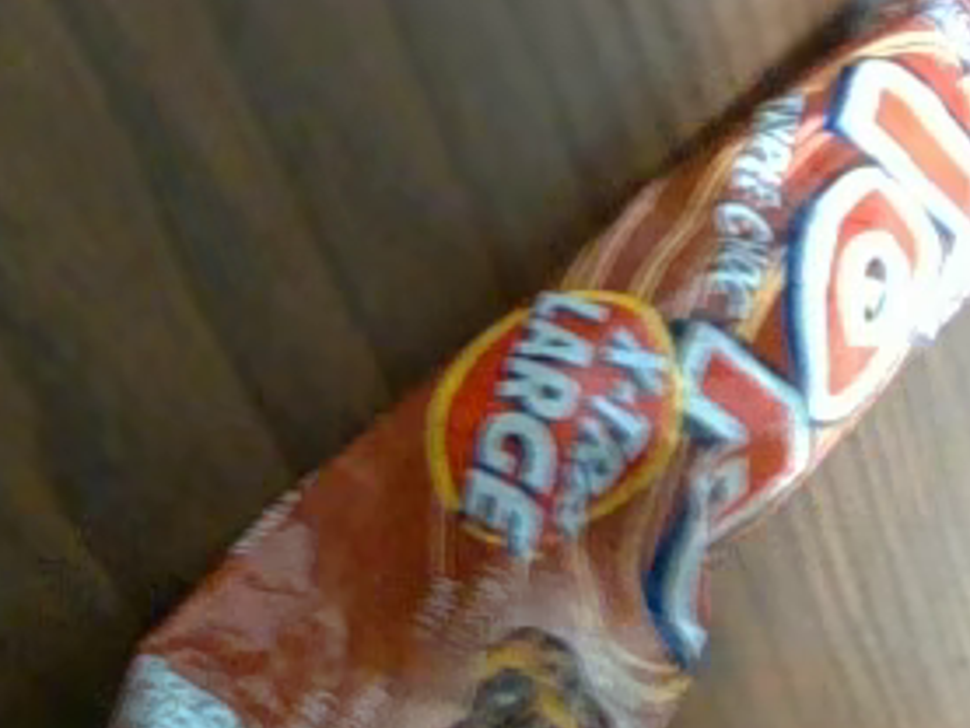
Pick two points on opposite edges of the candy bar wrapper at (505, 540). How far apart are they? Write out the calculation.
Actual size ≈ 3.9 cm
Endpoints: (379, 421), (677, 702)
Size in pixels = √((677 − 379)² + (702 − 421)²) = 410 px
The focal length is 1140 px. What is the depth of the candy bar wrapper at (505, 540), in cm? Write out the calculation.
Distance from the camera = focal length × actual size ÷ size in pixels = 1140 × 3.9 ÷ 410 = 10.8 cm
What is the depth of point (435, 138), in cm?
11.3
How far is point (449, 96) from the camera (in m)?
0.113
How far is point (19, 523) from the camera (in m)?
0.094
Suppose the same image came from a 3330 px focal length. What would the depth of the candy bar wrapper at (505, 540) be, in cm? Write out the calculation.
Distance from the camera = focal length × actual size ÷ size in pixels = 3330 × 3.9 ÷ 410 = 31.7 cm
